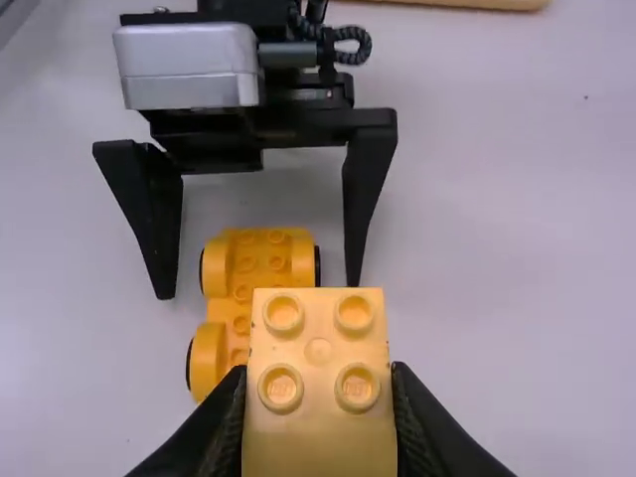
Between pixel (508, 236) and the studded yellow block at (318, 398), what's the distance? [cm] ~19.4 cm
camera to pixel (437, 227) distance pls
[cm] Looks like 23.7 cm.
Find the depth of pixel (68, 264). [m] It's about 0.220 m away.
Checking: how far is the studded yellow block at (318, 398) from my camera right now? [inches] Close to 3.2 in.
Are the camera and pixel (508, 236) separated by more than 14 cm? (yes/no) yes
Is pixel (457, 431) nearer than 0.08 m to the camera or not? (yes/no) yes
